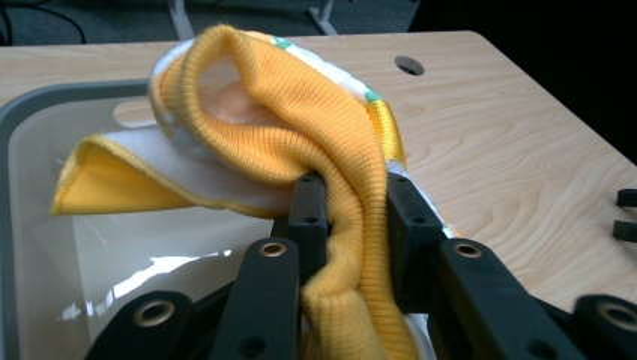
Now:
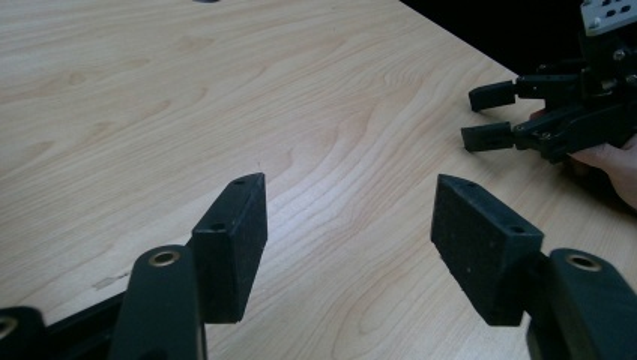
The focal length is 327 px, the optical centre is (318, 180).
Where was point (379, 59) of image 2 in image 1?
[540, 145]
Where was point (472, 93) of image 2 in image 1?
[621, 192]
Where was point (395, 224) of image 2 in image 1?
[567, 282]
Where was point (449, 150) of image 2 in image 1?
[601, 234]
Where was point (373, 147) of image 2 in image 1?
[545, 219]
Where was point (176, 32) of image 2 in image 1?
[400, 98]
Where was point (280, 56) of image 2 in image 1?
[470, 130]
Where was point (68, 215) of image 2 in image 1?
hidden
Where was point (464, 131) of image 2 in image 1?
[617, 223]
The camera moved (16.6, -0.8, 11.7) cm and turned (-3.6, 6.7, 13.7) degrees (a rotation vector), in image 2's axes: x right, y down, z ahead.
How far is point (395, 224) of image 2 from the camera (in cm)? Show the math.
In image 1: (567, 282)
Lens distortion: small
With the camera's turn undone = (567, 282) rotated by (3.6, -6.7, -13.7) degrees = (522, 201)
Shift in x = 522 − 395 = 127 px
Pixels from centre = 522 − 318 = 204 px
Depth = (focal length × move right − pixels from centre × move ahead) ÷ shift = (327 × 16.6 − 204 × 11.7) ÷ 127 = (5428.2 − 2386.8) ÷ 127 = 3041.4 ÷ 127 = 23.9 cm
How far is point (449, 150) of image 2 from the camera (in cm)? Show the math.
In image 1: (601, 234)
Lens distortion: small
With the camera's turn undone = (601, 234) rotated by (3.6, -6.7, -13.7) degrees = (542, 152)
Shift in x = 542 − 449 = 93 px
Pixels from centre = 542 − 318 = 224 px
Depth = (focal length × move right − pixels from centre × move ahead) ÷ shift = (327 × 16.6 − 224 × 11.7) ÷ 93 = (5428.2 − 2620.8) ÷ 93 = 2807.4 ÷ 93 = 30.2 cm
